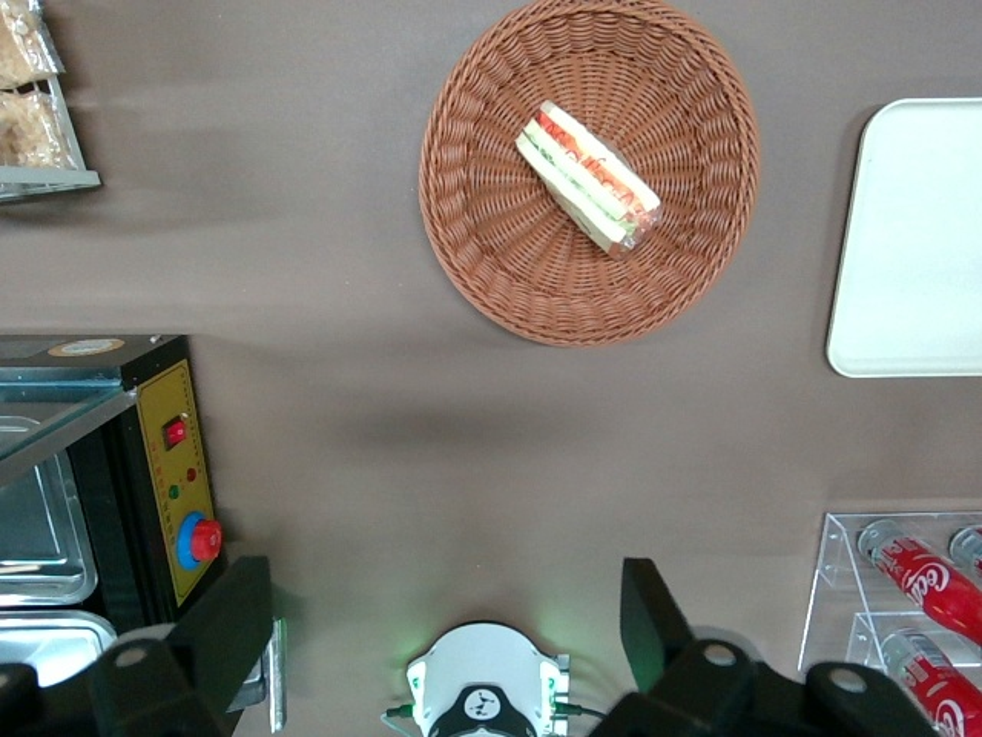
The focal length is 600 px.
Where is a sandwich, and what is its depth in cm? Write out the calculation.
Pixel: (586, 180)
Opposite edges: (561, 203), (611, 152)
Span in the image = sqrt((611 - 561)^2 + (203 - 152)^2) = 71 px
Physical span: about 5.6 cm
Depth = focal length * physical span / span in the image = 600 * 5.6 / 71 = 47.3 cm
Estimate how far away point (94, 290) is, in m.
0.597
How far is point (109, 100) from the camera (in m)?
0.543
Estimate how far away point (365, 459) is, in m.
0.656
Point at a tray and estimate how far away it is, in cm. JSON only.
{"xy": [921, 247], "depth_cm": 58.4}
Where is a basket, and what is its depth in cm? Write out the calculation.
Pixel: (491, 261)
Opposite edges: (419, 173), (758, 173)
Span in the image = 758 - 419 = 339 px
Physical span: about 29.4 cm
Depth = focal length * physical span / span in the image = 600 * 29.4 / 339 = 52.0 cm
